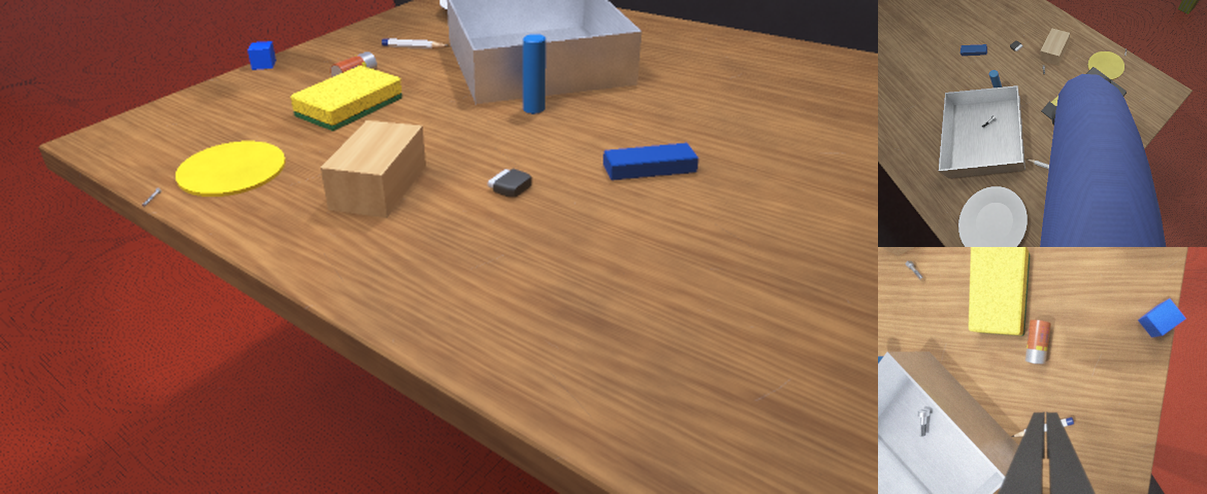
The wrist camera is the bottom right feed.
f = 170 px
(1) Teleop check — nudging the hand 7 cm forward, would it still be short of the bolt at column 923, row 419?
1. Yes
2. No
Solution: 1
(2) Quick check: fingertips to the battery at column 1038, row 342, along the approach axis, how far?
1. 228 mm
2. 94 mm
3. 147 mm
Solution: 2
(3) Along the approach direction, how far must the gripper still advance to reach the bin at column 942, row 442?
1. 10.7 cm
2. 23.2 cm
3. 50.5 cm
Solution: 1
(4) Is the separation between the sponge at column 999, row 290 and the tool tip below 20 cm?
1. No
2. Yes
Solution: 2
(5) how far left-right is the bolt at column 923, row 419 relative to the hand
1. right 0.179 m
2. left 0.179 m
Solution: 2
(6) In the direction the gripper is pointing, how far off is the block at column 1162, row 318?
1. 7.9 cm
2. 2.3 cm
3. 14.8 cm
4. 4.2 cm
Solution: 1
